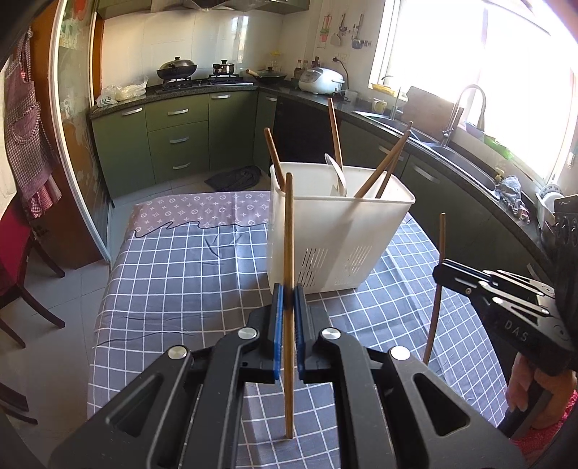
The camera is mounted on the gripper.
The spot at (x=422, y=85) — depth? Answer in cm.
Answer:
Approximately 100.8 centimetres.
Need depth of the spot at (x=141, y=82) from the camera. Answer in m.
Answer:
Close to 1.117 metres.
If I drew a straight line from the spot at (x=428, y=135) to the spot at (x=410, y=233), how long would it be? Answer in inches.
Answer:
Around 39.4 inches, point to point.
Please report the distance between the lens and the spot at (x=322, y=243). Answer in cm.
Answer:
Around 21.5 centimetres.
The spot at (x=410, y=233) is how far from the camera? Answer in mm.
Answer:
About 421 millimetres from the camera.
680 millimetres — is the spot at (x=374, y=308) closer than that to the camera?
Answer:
yep
